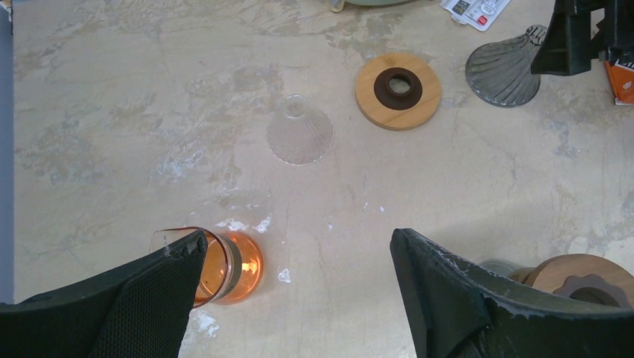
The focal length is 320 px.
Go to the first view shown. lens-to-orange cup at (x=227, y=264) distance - 283 mm
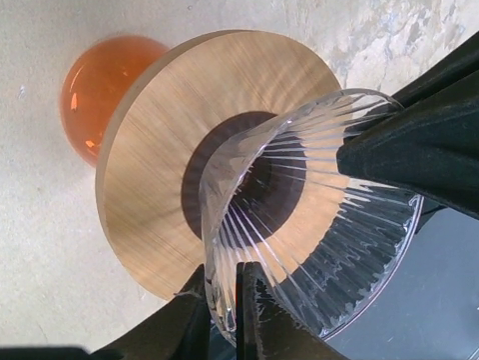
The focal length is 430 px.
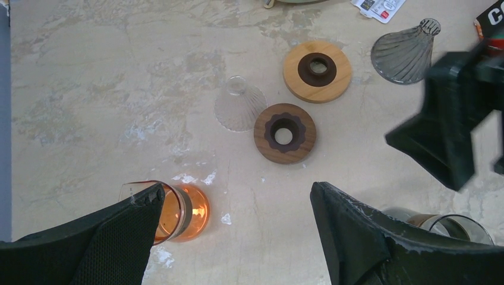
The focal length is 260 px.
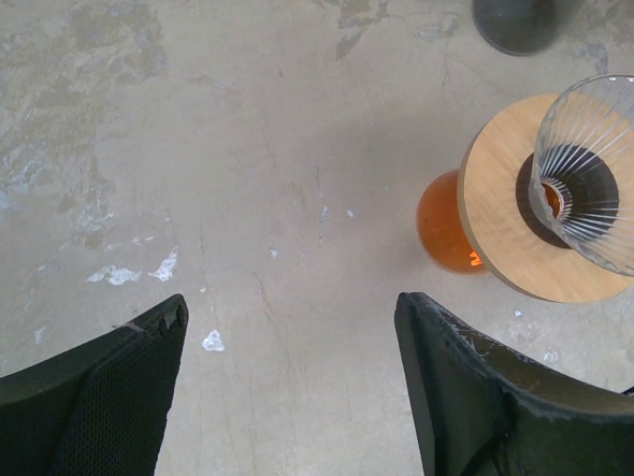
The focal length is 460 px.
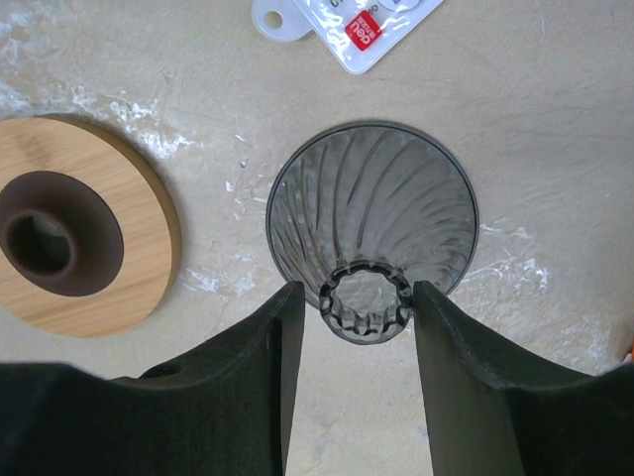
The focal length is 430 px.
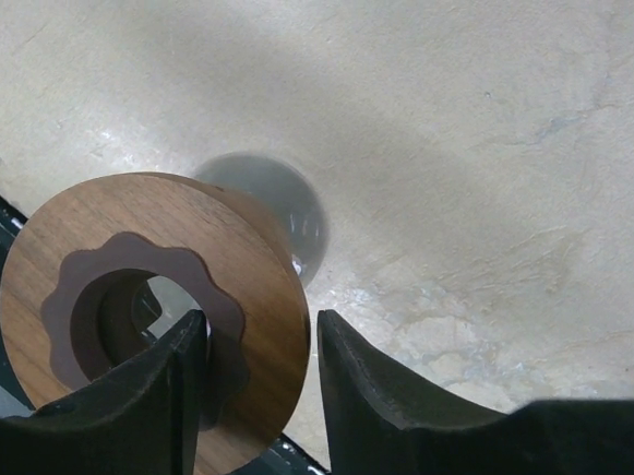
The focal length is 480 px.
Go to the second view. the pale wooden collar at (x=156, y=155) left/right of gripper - left
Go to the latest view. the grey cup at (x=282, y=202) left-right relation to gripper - right
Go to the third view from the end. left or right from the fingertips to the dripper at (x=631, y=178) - right
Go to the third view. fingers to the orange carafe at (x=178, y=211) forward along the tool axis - 59 mm
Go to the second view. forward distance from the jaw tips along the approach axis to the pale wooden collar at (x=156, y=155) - 34 mm
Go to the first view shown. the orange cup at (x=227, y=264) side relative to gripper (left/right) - left
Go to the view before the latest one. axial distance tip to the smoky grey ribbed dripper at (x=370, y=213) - 69 mm
